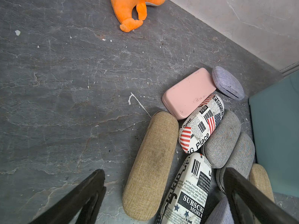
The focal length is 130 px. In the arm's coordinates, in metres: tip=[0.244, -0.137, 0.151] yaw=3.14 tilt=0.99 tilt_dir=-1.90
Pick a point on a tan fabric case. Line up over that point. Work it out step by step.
Tan fabric case: pixel (151, 164)
Where the gripper would land: (132, 174)
Offset right in the picture ≈ 0.027 m
Offset up in the picture ≈ 0.012 m
Picture right, in the arm's axes = (cos(yaw), sin(yaw)) = (cos(3.14), sin(3.14)) = (-1.000, 0.002)
Picture up, in the arm's axes = (-sin(yaw), cos(yaw)) = (-0.002, -1.000)
Move = offset right × picture right + offset up × picture up = 0.027 × (-1.000, 0.002) + 0.012 × (-0.002, -1.000) = (-0.027, -0.012) m
Goal = tip + move = (0.244, -0.137) + (-0.027, -0.012) = (0.217, -0.149) m
Length of the move = √((-0.027)² + (-0.012)²) = 0.030 m
Lined up before moving (within 0.02 m)? 0.030 ≥ 0.02, so no
